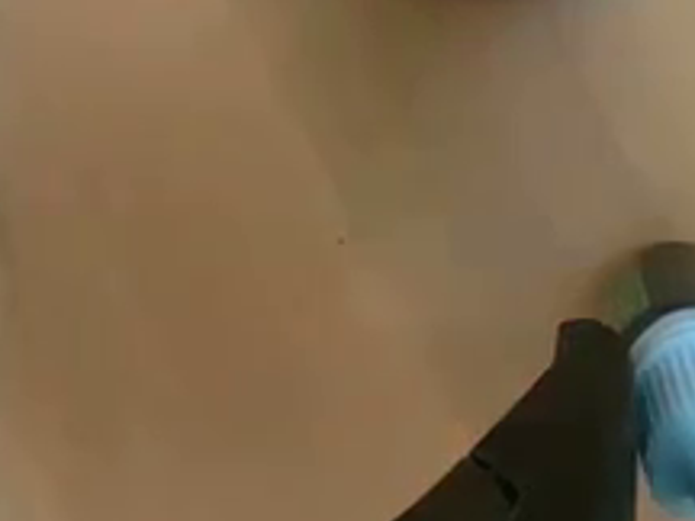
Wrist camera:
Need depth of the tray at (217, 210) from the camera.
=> 0.129 m
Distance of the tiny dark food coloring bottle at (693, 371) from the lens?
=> 0.094 m
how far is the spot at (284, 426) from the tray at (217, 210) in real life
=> 0.027 m
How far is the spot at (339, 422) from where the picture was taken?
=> 0.134 m
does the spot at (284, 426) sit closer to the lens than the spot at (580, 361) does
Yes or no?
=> No
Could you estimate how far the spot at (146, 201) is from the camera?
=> 0.129 m
